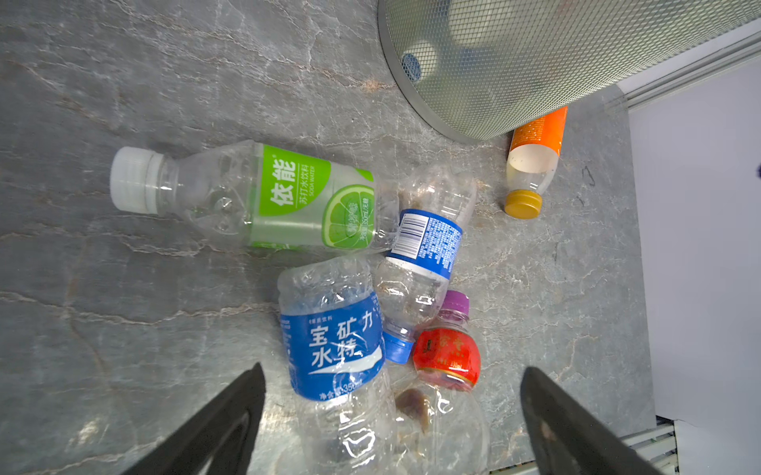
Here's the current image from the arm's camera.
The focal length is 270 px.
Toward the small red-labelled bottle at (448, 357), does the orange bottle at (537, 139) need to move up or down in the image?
Down

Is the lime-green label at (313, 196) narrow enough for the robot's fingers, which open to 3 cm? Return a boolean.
False

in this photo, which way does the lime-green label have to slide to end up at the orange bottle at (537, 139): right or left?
Right

